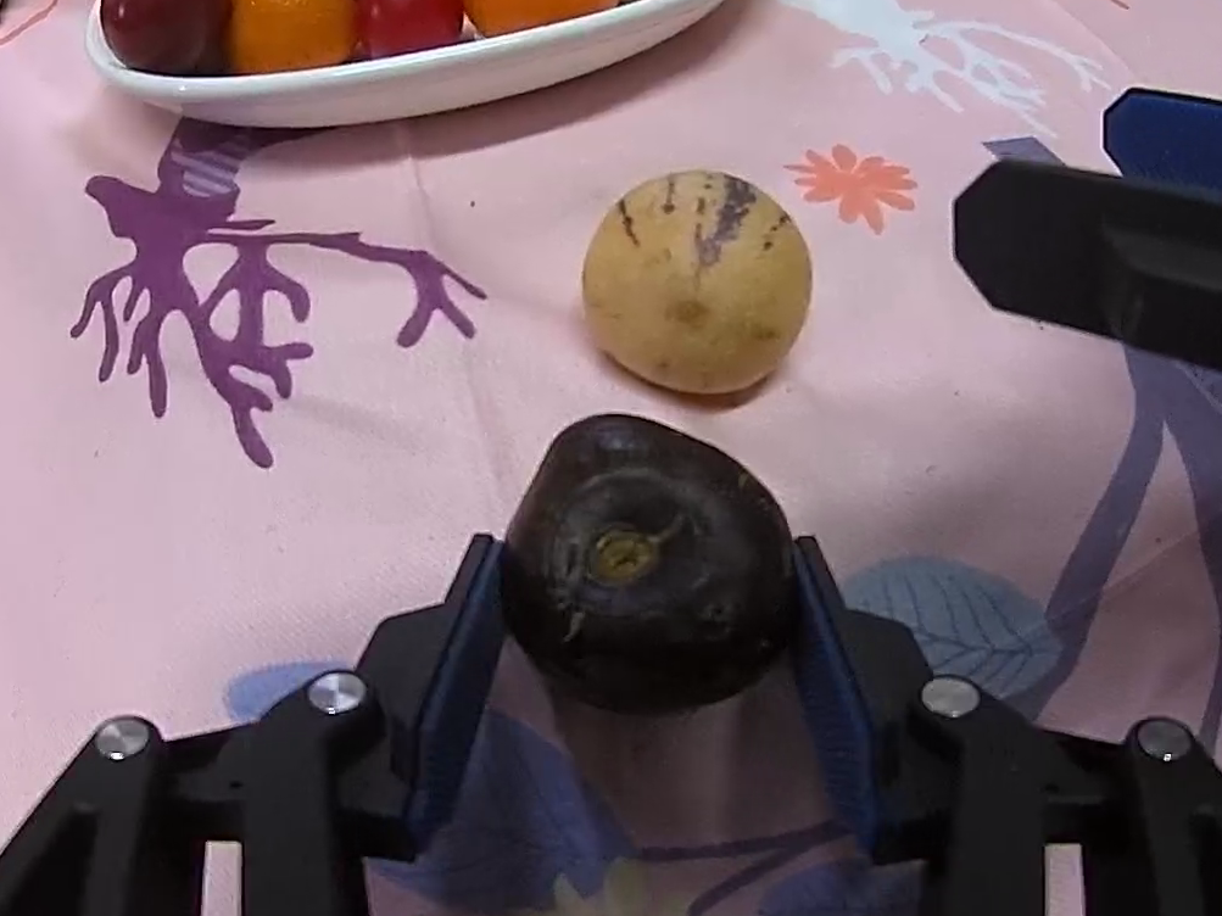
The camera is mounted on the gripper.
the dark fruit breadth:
2 inches.
